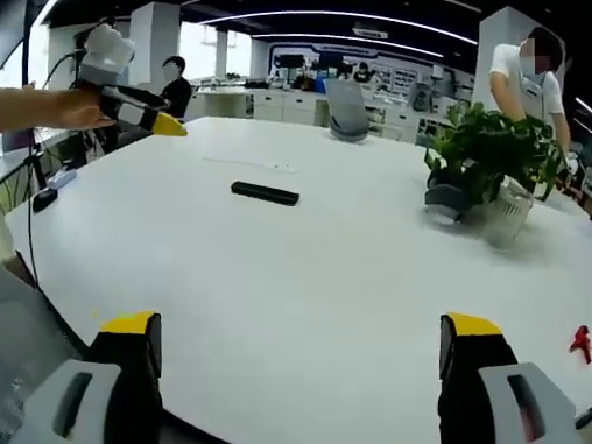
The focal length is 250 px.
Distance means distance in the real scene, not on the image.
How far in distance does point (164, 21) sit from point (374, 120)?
404.8 cm

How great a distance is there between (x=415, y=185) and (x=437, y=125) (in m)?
2.189

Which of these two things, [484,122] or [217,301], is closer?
[217,301]

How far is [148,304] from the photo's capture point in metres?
0.266

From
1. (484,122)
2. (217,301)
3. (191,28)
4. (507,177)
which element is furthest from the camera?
(191,28)

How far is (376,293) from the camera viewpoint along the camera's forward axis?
31.6 centimetres

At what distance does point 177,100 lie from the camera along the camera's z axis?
2048mm

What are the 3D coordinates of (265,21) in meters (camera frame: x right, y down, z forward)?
(-0.734, -4.502, 4.172)

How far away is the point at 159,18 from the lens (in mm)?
2647

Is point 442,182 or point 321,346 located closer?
point 321,346

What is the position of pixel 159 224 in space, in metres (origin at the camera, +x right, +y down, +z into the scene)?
(-0.256, 0.008, 0.411)

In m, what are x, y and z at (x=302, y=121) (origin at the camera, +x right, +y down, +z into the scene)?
(0.069, -1.128, 2.616)

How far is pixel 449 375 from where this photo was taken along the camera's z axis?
2.49 inches

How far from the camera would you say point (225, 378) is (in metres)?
0.207

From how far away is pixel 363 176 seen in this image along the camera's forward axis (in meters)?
0.651

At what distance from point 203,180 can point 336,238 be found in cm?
36.1

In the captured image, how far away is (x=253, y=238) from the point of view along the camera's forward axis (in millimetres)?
401

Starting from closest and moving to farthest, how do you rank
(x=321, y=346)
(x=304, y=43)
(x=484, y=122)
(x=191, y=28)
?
(x=321, y=346)
(x=484, y=122)
(x=191, y=28)
(x=304, y=43)

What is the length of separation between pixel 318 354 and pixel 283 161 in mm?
569

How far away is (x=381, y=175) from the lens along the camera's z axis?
2.184 feet

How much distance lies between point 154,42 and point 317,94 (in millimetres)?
3157

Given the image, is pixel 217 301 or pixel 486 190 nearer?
pixel 217 301

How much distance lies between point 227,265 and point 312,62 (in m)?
5.599
